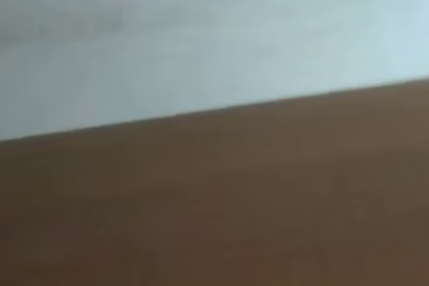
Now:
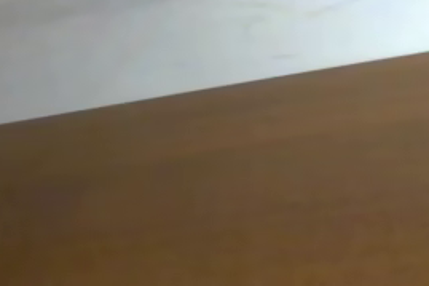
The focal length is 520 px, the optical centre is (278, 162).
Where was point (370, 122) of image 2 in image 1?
[311, 156]
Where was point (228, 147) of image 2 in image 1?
[172, 179]
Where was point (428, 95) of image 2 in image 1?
[366, 130]
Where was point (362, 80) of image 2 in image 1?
[305, 114]
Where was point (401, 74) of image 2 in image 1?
[342, 109]
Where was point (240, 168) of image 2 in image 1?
[183, 201]
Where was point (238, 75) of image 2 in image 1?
[184, 106]
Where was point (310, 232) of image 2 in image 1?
[250, 266]
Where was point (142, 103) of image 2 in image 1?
[86, 131]
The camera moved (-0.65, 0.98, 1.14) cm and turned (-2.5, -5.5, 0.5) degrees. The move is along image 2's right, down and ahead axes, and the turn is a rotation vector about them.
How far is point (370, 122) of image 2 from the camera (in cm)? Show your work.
Same point in image 1: (311, 156)
Lens distortion: small
Without the rotation = (311, 156) rotated by (2.5, 5.5, -0.5) degrees = (362, 133)
Disparity in y = 133 − 122 = 11 px
Pixels from centre = 133 − 162 = -29 px
Depth = (focal length × move down − pixels from centre × move ahead) ÷ disparity = (520 × 0.98 − (-29) × 1.14) ÷ 11 = (509.6 − (-33.06)) ÷ 11 = 542.66 ÷ 11 = 49.3 cm
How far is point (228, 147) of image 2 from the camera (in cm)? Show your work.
Same point in image 1: (172, 179)
Lens distortion: small
Without the rotation = (172, 179) rotated by (2.5, 5.5, -0.5) degrees = (223, 157)
Disparity in y = 157 − 147 = 10 px
Pixels from centre = 157 − 162 = -5 px
Depth = (focal length × move down − pixels from centre × move ahead) ÷ disparity = (520 × 0.98 − (-5) × 1.14) ÷ 10 = (509.6 − (-5.7)) ÷ 10 = 515.3 ÷ 10 = 51.5 cm
